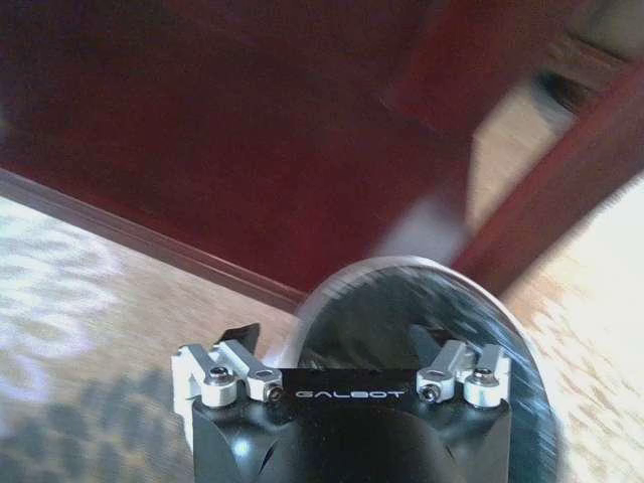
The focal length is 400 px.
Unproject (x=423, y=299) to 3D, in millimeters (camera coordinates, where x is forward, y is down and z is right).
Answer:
(366, 51, 98)

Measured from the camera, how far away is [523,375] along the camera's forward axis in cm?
32.2

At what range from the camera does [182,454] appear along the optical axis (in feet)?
1.431

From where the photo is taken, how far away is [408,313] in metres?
0.377

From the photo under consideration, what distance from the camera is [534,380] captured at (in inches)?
12.38

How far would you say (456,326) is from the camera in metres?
0.375

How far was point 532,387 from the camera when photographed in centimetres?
31.4

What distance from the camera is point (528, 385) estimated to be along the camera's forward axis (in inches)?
12.48

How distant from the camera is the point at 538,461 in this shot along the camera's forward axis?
295 millimetres

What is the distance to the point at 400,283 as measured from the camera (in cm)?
34.9
